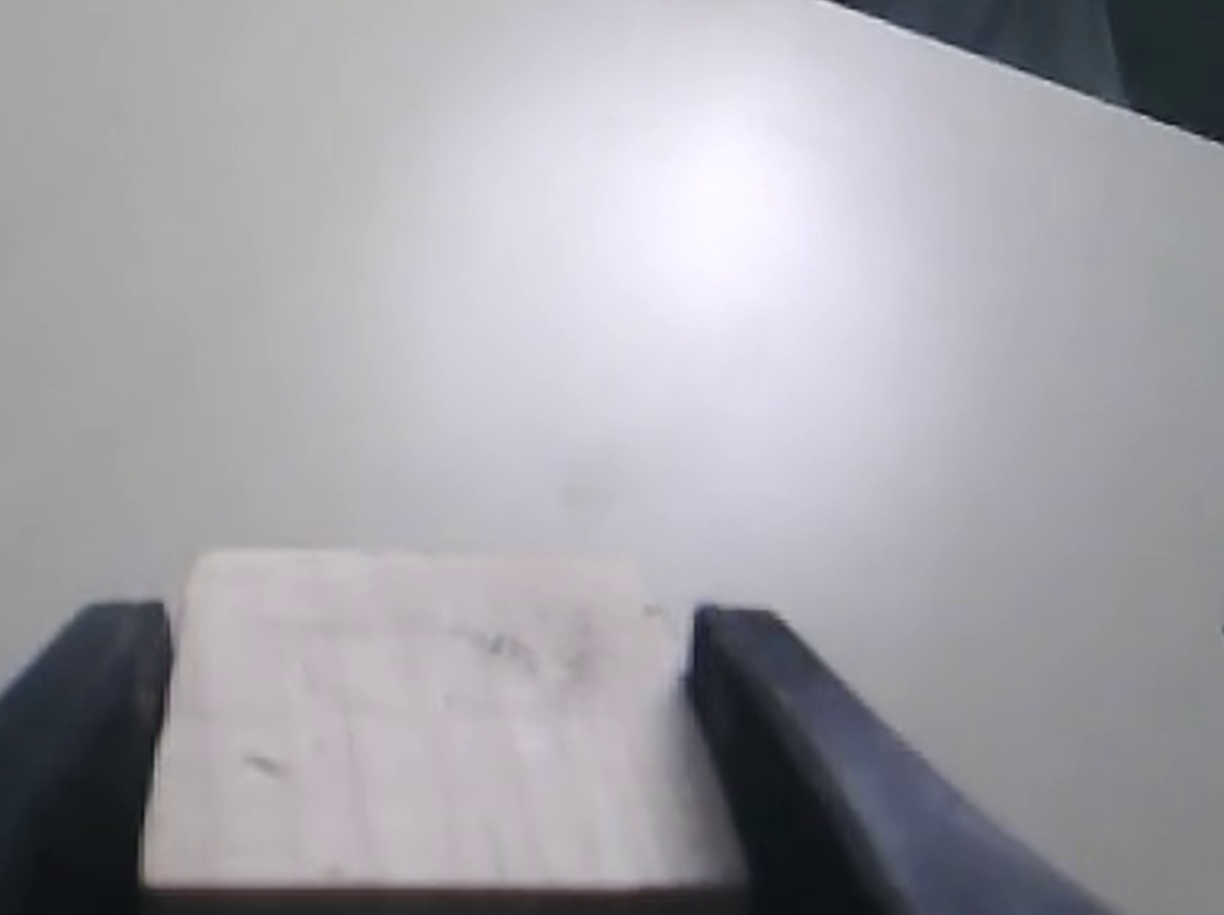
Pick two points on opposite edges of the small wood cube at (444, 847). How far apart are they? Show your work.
Actual span ≈ 3.5 cm
Edges: (146, 847), (737, 847)
Span in pixels = 737 − 146 = 591 px
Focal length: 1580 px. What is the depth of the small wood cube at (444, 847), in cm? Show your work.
Distance = focal length × actual span ÷ span in pixels = 1580 × 3.5 ÷ 591 = 9.4 cm
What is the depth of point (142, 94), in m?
0.71
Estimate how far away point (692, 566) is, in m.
0.57
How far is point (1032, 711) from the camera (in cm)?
55.0
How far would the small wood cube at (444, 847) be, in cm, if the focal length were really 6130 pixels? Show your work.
Distance = focal length × actual span ÷ span in pixels = 6130 × 3.5 ÷ 591 = 36.3 cm
